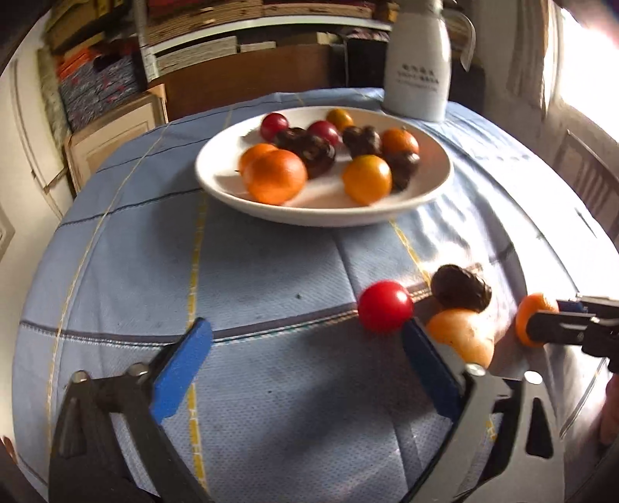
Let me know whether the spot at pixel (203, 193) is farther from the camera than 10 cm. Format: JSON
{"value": true}

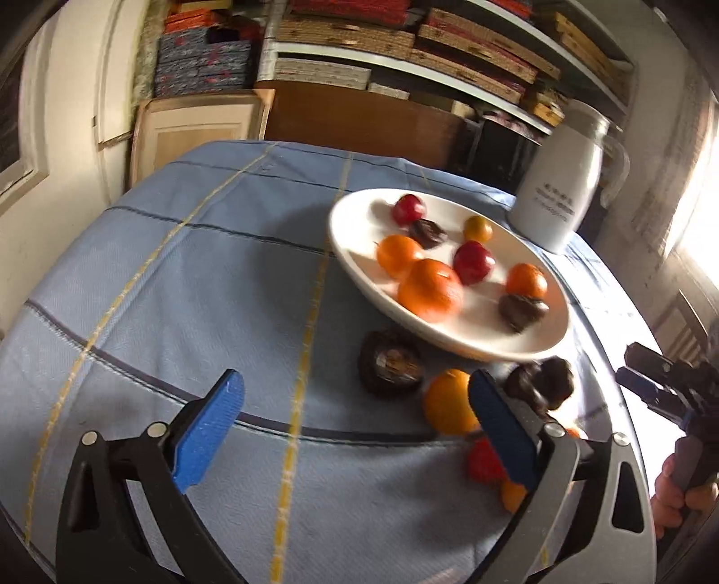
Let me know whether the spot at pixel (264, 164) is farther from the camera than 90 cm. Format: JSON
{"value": false}

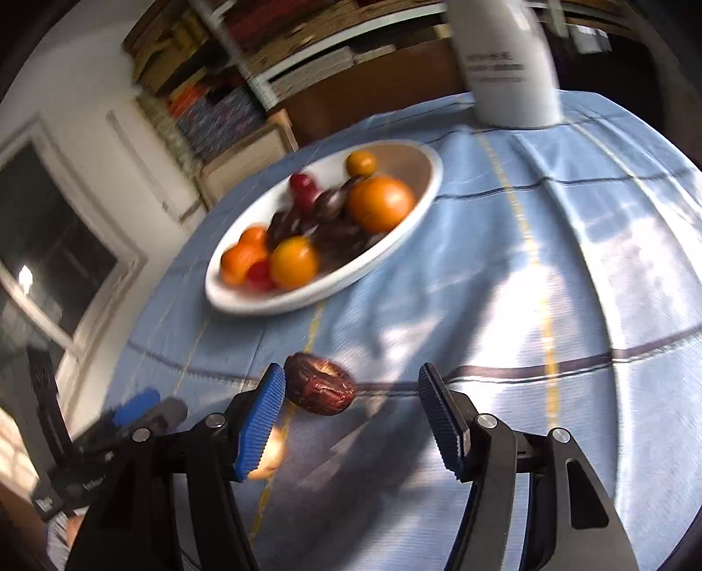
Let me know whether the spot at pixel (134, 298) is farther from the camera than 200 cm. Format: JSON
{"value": false}

